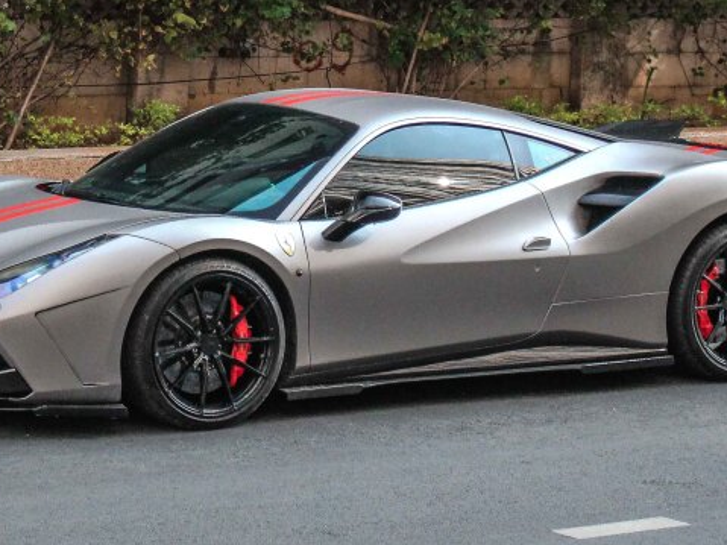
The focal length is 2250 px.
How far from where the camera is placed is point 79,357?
8.05 metres

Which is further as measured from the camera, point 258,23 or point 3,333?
point 258,23

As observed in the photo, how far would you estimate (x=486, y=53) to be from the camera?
14572 mm

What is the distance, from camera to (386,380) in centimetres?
886

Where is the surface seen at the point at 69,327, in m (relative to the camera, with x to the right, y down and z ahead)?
(-1.05, 0.20, 8.00)

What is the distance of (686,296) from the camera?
950cm

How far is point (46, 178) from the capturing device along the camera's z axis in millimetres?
12227

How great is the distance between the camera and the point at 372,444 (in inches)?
327

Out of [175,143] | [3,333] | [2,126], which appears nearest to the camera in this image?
[3,333]

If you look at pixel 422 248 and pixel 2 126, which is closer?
pixel 422 248

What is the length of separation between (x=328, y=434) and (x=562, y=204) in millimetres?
1535

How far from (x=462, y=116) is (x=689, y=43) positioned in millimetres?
6698

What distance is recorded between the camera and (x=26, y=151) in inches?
491

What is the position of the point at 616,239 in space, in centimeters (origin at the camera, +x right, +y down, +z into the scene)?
(104, -14, 926)

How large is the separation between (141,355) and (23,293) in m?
0.50

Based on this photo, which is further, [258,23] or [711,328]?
[258,23]

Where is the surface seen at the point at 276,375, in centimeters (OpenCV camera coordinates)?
(-33, 39, 849)

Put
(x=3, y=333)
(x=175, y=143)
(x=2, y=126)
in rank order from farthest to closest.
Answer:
(x=2, y=126) → (x=175, y=143) → (x=3, y=333)

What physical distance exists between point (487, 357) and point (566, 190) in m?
0.79

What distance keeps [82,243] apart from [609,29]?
7.51 meters

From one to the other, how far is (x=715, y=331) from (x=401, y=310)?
65.1 inches

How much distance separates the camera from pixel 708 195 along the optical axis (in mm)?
9523

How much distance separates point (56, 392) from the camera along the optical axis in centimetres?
805
